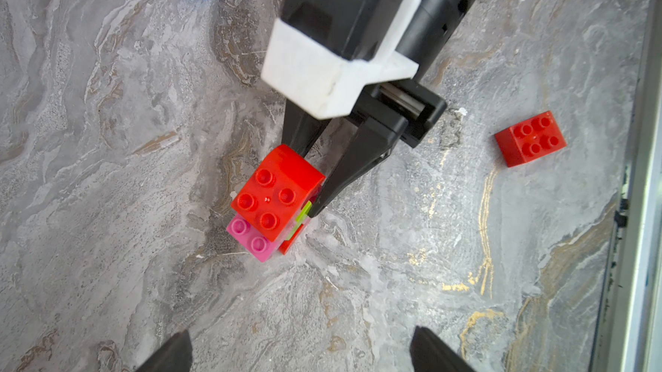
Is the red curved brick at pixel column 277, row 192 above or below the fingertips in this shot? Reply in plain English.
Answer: In the shot, the red curved brick at pixel column 277, row 192 is above the fingertips.
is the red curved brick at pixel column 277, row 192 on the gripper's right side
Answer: No
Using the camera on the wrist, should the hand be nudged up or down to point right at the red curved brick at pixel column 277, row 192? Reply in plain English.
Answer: In this camera frame, the fingers aim at the red curved brick at pixel column 277, row 192 once they move up.
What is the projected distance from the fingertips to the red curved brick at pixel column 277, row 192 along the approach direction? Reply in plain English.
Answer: Depth-wise, along the approach, the red curved brick at pixel column 277, row 192 lies in front of the fingers by 76 mm.
